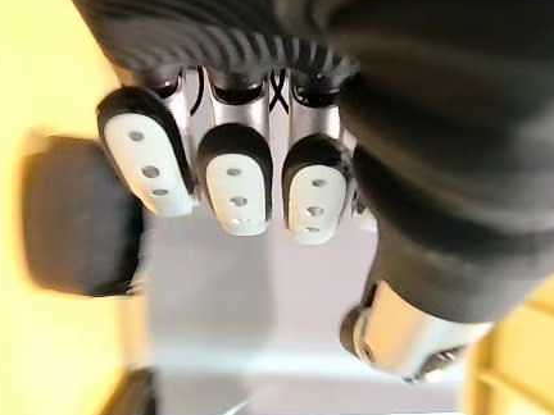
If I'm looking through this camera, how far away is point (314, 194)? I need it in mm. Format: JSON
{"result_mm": 107}

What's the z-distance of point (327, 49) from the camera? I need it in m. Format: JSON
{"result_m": 0.067}

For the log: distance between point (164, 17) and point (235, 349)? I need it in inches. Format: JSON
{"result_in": 41.9}

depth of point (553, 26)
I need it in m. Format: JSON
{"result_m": 0.038}

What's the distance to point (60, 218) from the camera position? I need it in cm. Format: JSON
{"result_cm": 28.1}

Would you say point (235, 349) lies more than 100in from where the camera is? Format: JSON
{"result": false}

